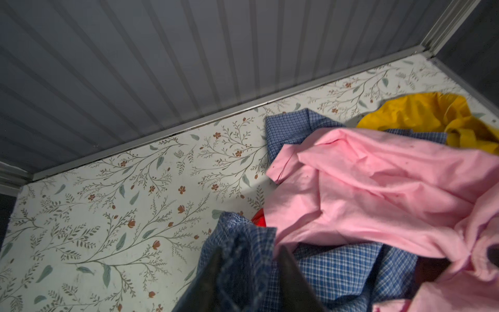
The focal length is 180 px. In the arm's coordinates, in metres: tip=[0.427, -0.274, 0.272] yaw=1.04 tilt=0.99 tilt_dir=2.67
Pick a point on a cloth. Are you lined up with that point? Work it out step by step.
Cloth: pixel (288, 128)
Going straight down, the gripper lands at: (260, 261)
Offset right in the picture ≈ 0.078 m
Offset up in the picture ≈ 0.260 m
Picture right, in the arm's axes = (cos(yaw), sin(yaw)) = (cos(1.04), sin(1.04)) = (0.506, 0.862)
Picture up, in the arm's axes = (-sin(yaw), cos(yaw)) = (-0.862, 0.506)
Move = offset right × picture right + offset up × picture up = 0.078 × (0.506, 0.862) + 0.260 × (-0.862, 0.506) = (-0.185, 0.199) m
Goal = tip + move = (0.427, -0.274) + (-0.185, 0.199) = (0.242, -0.075) m
Length of the move = √((-0.185)² + 0.199²) = 0.272 m
Lined up (within 0.02 m)? 0.272 ≥ 0.02, so no
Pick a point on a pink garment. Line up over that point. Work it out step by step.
Pink garment: pixel (399, 191)
Going straight down, the gripper lands at: (260, 261)
Offset right in the picture ≈ 0.228 m
Offset up in the picture ≈ 0.090 m
Picture right, in the arm's axes = (cos(yaw), sin(yaw)) = (cos(1.04), sin(1.04)) = (0.506, 0.862)
Picture up, in the arm's axes = (-sin(yaw), cos(yaw)) = (-0.862, 0.506)
Move = offset right × picture right + offset up × picture up = 0.228 × (0.506, 0.862) + 0.090 × (-0.862, 0.506) = (0.038, 0.242) m
Goal = tip + move = (0.427, -0.274) + (0.038, 0.242) = (0.465, -0.032) m
Length of the move = √(0.038² + 0.242²) = 0.245 m
Lined up already (within 0.02 m)? 0.245 ≥ 0.02, so no
